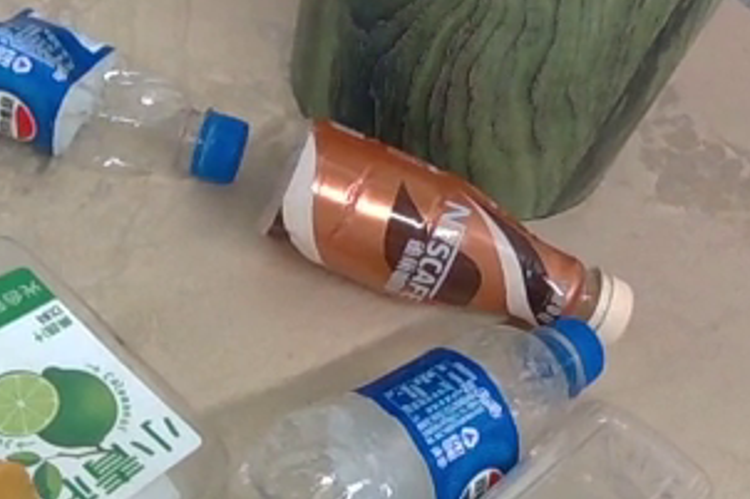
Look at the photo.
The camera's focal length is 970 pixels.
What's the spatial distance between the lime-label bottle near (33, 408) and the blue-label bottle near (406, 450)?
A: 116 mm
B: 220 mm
A

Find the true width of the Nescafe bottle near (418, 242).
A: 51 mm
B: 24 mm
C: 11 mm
A

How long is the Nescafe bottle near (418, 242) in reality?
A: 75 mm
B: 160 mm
B

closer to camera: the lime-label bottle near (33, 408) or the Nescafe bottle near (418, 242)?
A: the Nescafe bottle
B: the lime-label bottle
B

